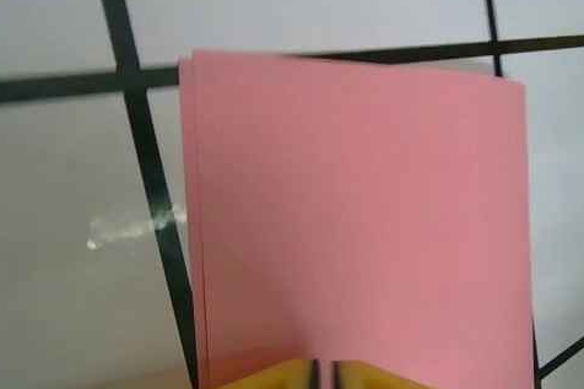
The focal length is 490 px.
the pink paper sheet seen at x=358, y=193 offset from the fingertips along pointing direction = 1.2 in.
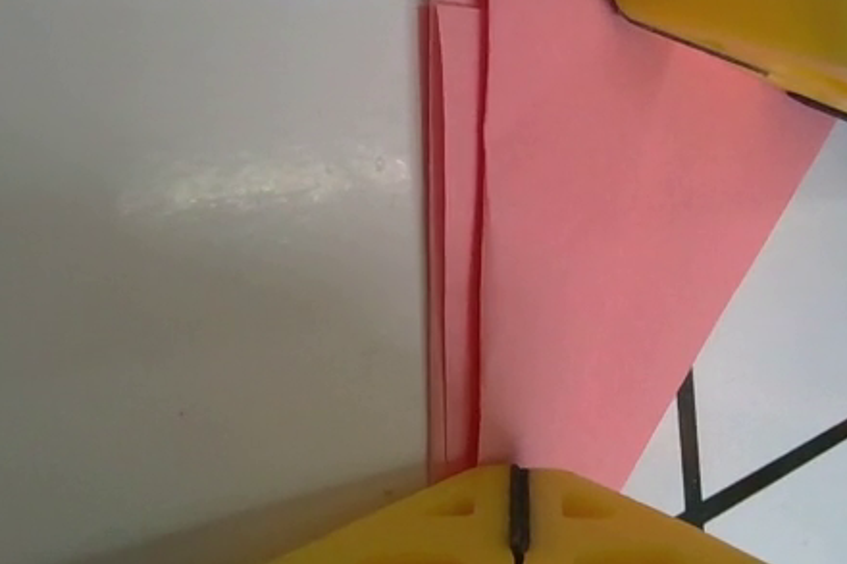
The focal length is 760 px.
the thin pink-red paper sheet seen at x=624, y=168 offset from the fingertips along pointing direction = 1.2 in.
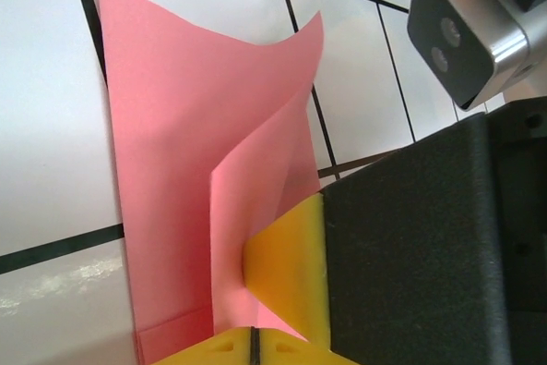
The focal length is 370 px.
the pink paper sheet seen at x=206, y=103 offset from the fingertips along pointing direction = 2.5 in.
